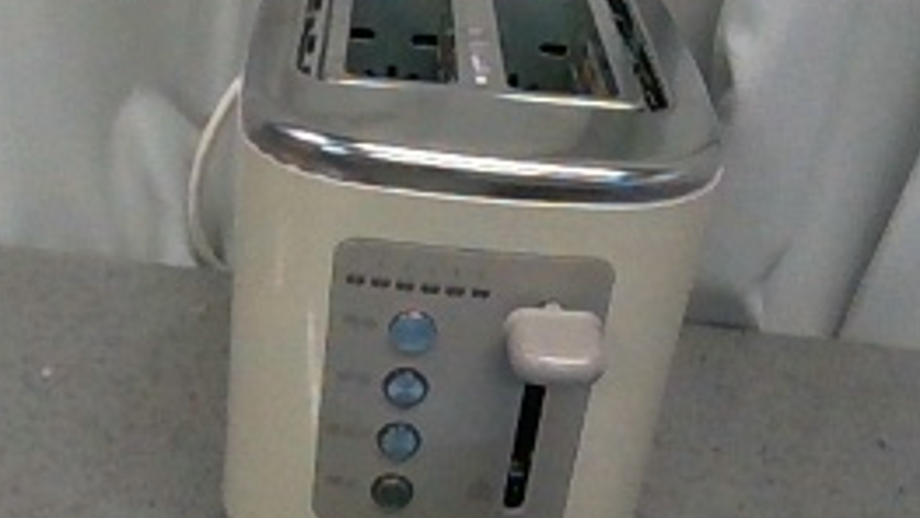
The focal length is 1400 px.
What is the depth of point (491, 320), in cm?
42.3
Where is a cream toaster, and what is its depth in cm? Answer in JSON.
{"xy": [477, 148], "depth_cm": 40.5}
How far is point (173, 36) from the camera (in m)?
0.658
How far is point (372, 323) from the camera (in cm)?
42.8
